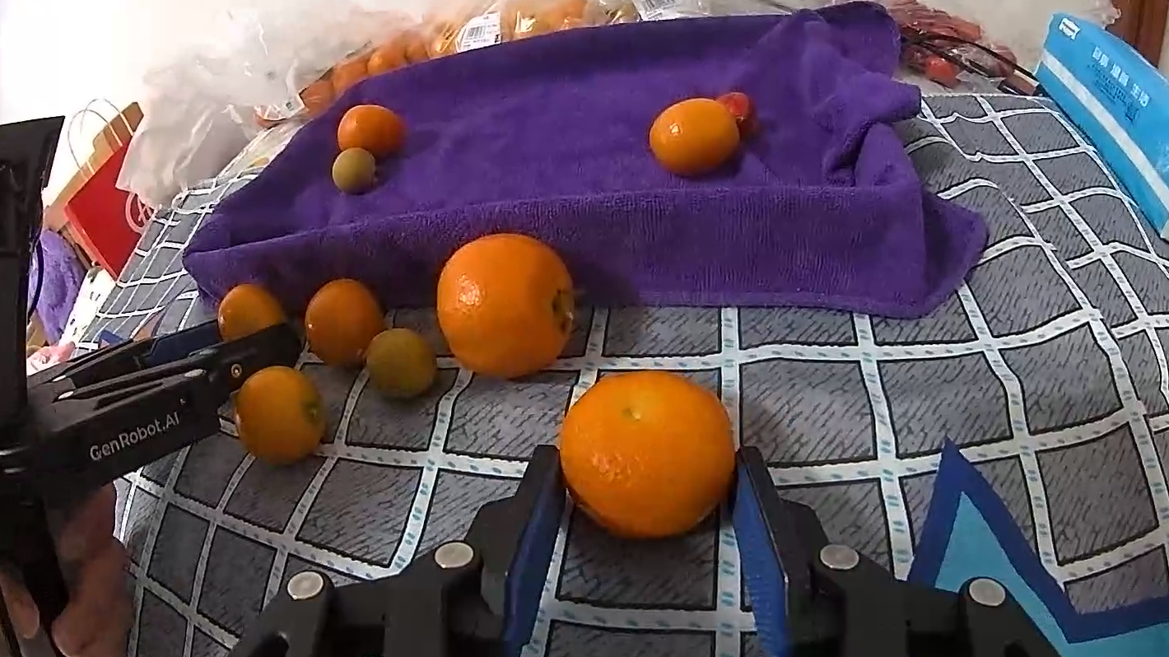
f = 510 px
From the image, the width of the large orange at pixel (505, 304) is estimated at 40 mm.
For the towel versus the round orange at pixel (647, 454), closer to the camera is the round orange.
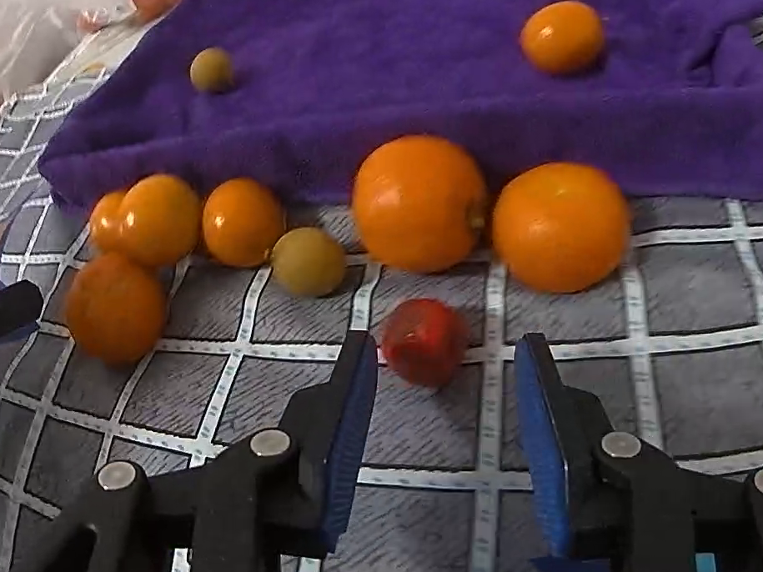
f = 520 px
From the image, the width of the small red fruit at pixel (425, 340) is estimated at 25 mm.
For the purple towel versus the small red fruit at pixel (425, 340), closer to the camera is the small red fruit.
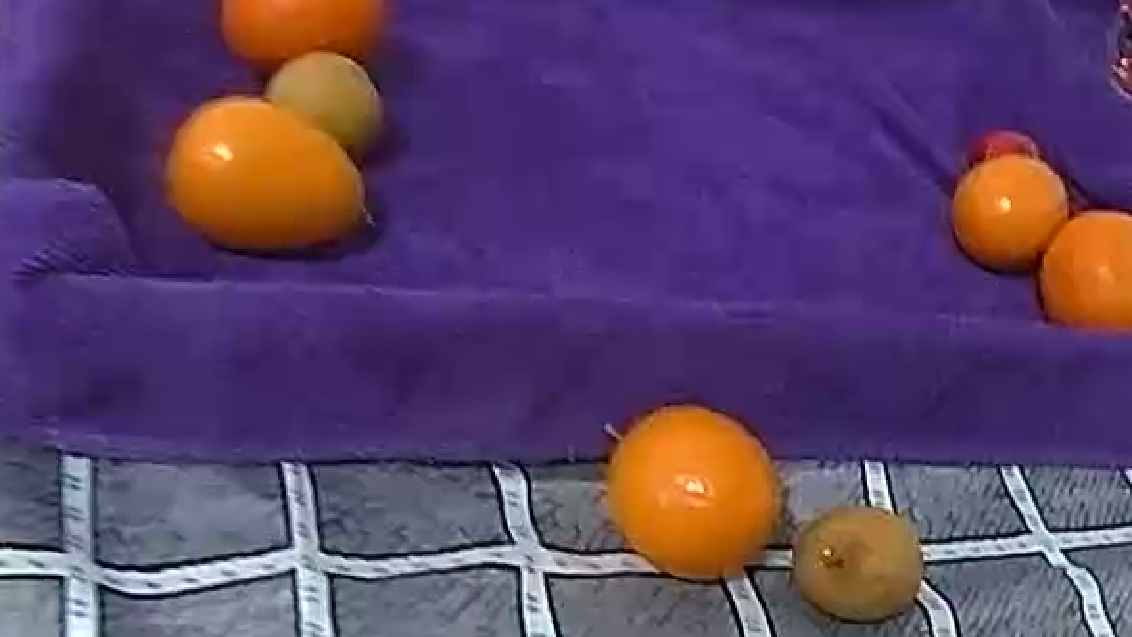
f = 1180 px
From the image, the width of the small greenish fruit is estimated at 26 mm.
